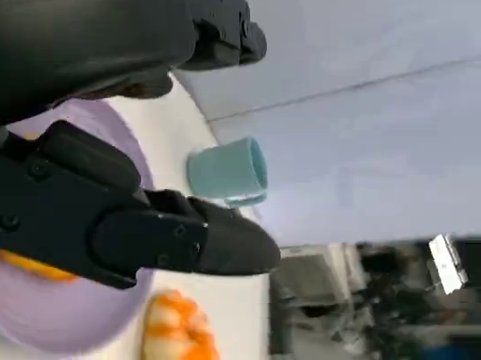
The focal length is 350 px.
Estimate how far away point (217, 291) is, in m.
0.520
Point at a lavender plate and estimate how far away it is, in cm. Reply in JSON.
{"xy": [57, 319], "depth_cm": 24.4}
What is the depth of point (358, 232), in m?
0.726
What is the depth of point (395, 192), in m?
0.631
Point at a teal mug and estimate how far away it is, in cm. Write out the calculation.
Pixel: (228, 172)
Edge pixels: (191, 188), (266, 166)
Size in pixels = sqrt((266 - 191)^2 + (188 - 166)^2) = 78 px
Physical size: about 11.3 cm
Distance = focal length * physical size / size in pixels = 350 * 11.3 / 78 = 50.7 cm
